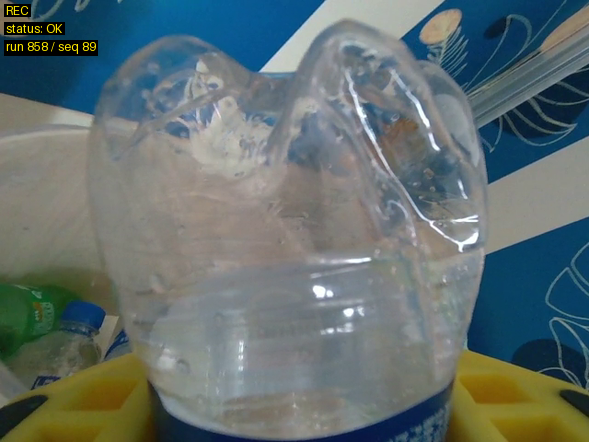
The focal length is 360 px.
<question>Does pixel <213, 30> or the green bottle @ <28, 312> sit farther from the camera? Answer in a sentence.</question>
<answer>Ranking pixel <213, 30> and the green bottle @ <28, 312> by depth, the farther comes out as pixel <213, 30>.</answer>
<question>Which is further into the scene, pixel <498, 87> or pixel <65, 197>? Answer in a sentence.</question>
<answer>Of pixel <498, 87> and pixel <65, 197>, the more remote from the camera is pixel <498, 87>.</answer>
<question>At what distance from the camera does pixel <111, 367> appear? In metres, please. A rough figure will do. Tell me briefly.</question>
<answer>From the lens, pixel <111, 367> is about 0.07 meters away.</answer>
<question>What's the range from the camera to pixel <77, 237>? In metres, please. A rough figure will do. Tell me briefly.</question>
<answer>Pixel <77, 237> sits 0.29 meters from the camera.</answer>
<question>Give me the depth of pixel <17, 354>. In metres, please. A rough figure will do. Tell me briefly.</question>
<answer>The distance between the lens and pixel <17, 354> is 0.27 meters.</answer>
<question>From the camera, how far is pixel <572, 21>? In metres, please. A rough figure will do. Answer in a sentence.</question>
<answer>From the look of it, pixel <572, 21> is 0.50 meters from the camera.</answer>
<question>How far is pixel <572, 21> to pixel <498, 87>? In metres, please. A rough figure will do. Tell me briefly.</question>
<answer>Between pixel <572, 21> and pixel <498, 87>, the distance is 0.12 meters.</answer>
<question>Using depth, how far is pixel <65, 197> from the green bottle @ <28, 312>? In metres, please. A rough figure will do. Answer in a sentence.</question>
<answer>As the crow flies, pixel <65, 197> to the green bottle @ <28, 312> is 0.12 meters.</answer>
